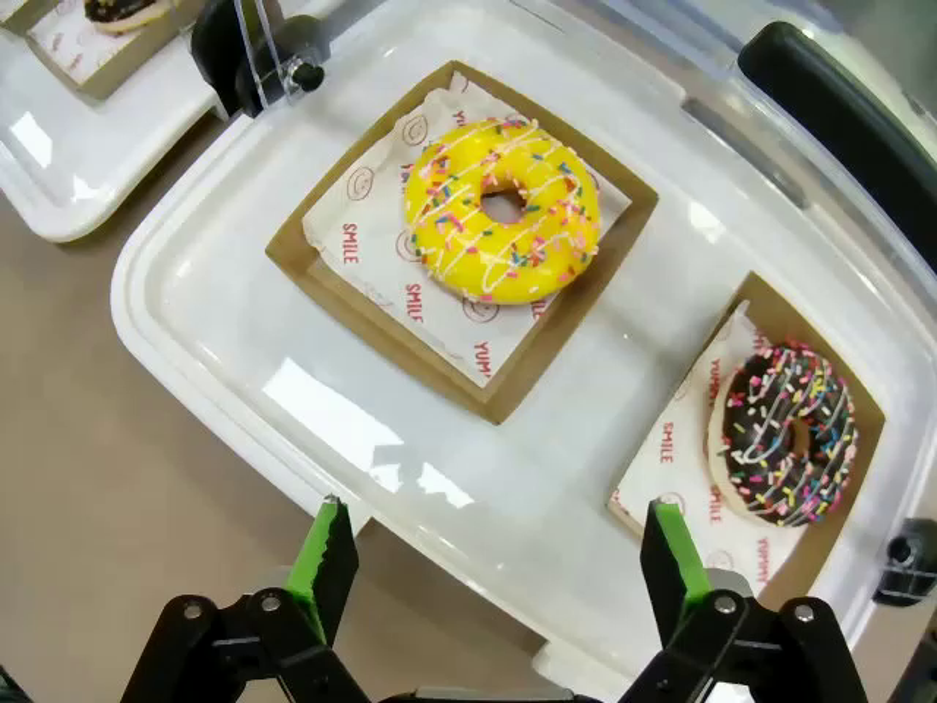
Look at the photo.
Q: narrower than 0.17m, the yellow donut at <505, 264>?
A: Yes.
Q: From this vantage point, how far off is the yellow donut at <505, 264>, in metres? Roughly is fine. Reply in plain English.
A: The depth of the yellow donut at <505, 264> is 0.23m.
